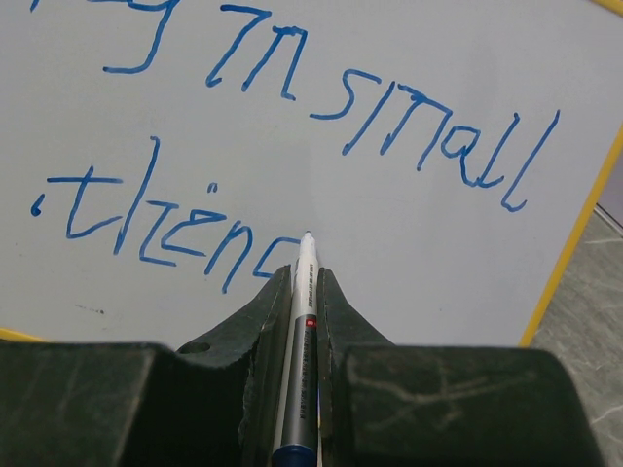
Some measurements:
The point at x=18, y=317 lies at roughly 198 millimetres from the camera.
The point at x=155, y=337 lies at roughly 209 millimetres from the camera.
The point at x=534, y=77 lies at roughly 205 millimetres from the camera.
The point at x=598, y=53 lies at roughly 207 millimetres from the camera.
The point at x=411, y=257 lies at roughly 214 millimetres from the camera.
